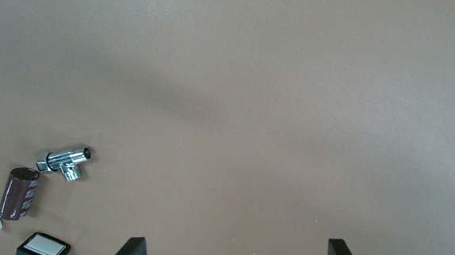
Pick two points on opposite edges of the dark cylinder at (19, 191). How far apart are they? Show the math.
Real span ≈ 6.6 cm
Endpoints: (10, 219), (27, 168)
Span in the image = √((27 − 10)² + (219 − 168)²) = 54 px
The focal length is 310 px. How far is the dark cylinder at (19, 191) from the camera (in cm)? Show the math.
Distance from the camera = focal length × real span / span in the image = 310 × 6.6 / 54 = 37.9 cm
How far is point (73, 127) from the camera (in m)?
0.376
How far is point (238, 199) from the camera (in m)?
0.397
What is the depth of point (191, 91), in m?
0.364
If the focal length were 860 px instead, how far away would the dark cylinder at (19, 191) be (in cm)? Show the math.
Distance from the camera = focal length × real span / span in the image = 860 × 6.6 / 54 = 105.1 cm
